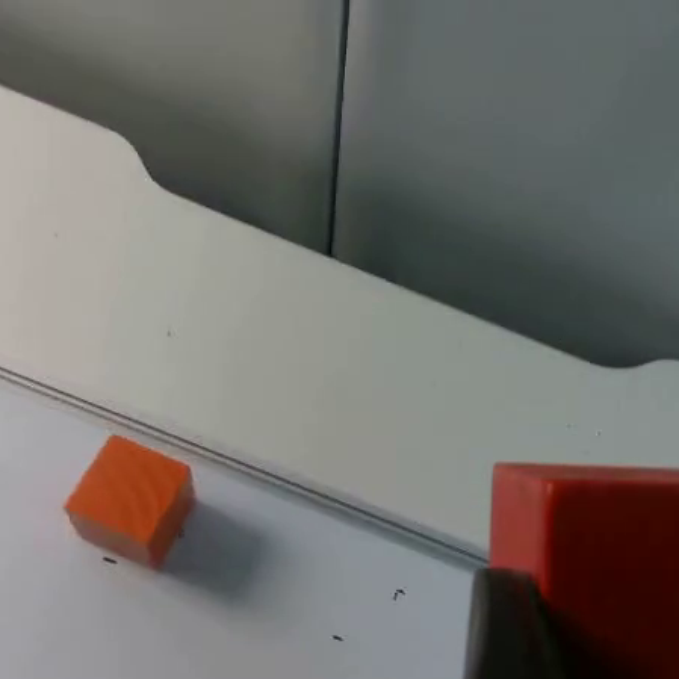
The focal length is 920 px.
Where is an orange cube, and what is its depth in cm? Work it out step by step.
Position in the image: (132, 502)
Endpoints: (107, 548), (155, 450)
Apparent span = sqrt((155 - 107)^2 + (548 - 450)^2) = 109 px
Real span ≈ 6.3 cm
Distance = focal length * real span / apparent span = 920 * 6.3 / 109 = 53.2 cm
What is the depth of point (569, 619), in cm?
10.7
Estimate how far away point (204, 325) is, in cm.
61.5
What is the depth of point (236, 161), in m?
0.698
